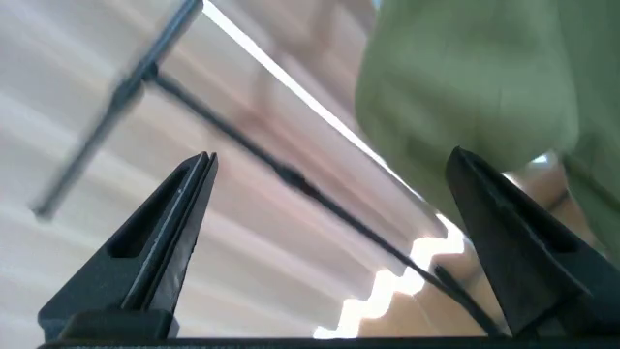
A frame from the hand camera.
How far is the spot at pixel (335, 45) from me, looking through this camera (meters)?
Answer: 0.761 meters
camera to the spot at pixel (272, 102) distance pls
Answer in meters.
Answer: 0.776 meters
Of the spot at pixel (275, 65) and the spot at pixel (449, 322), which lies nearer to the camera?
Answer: the spot at pixel (275, 65)
